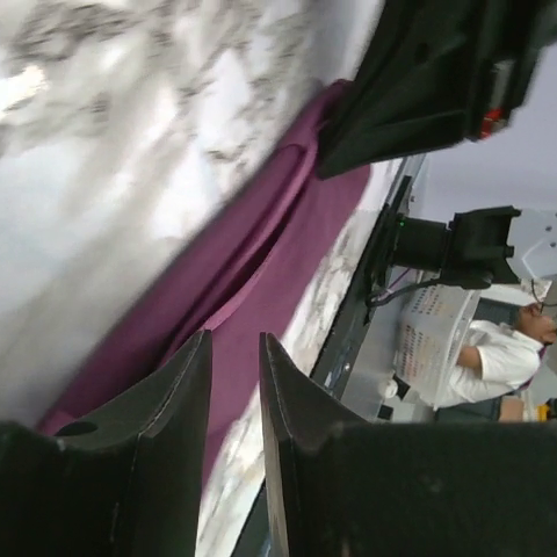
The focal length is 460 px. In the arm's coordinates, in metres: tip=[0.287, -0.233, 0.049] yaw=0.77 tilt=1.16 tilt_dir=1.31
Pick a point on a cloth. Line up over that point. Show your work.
Cloth: pixel (240, 279)
Going straight down, the gripper lands at: (161, 323)
Gap right in the picture ≈ 0.050 m
Gap up in the picture ≈ 0.000 m
Picture right, in the arm's axes = (cos(yaw), sin(yaw)) = (cos(0.77), sin(0.77)) = (0.718, 0.696)
Picture up, in the arm's axes = (-sin(yaw), cos(yaw)) = (-0.696, 0.718)
Move = gap right × picture right + gap up × picture up = 0.050 × (0.718, 0.696) + 0.000 × (-0.696, 0.718) = (0.036, 0.035) m
Goal = tip + move = (0.287, -0.233) + (0.036, 0.035) = (0.323, -0.198) m
Length of the move = √(0.036² + 0.035²) = 0.050 m
Lined up before moving (within 0.02 m)? 0.050 ≥ 0.02, so no
